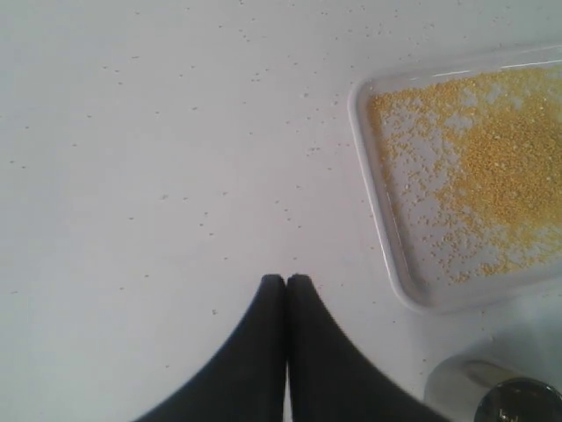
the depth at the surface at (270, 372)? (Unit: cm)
I'd estimate 7.3 cm.
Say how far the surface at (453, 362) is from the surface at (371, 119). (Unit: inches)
Roughly 7.6 in.
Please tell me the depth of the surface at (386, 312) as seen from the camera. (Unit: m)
Depth: 0.332 m.
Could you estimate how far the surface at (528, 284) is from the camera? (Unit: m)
The surface at (528, 284) sits about 0.332 m away.
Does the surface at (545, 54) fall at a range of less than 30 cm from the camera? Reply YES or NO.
NO
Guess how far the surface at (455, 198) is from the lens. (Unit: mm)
Estimated at 346 mm.
